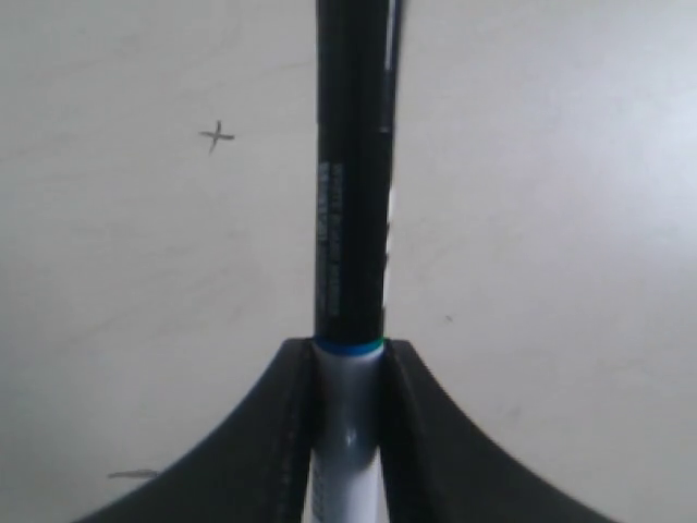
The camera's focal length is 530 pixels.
Operator: i need the depth for the surface at column 376, row 77
(in millimeters)
Robot: 82
Operator: how far between the surface at column 520, row 280 and the surface at column 376, row 77
(in millimeters)
Robot: 146
Operator: Distance from the surface at column 69, row 463 to the surface at column 407, row 352 (millimeters)?
Robot: 113
Operator: Measure the straight-line distance from the surface at column 658, row 157 to the surface at column 327, row 440. (in millimeters)
Robot: 195
Operator: Which is more close to camera, the surface at column 658, row 157 or the surface at column 69, row 463?
Robot: surface at column 69, row 463
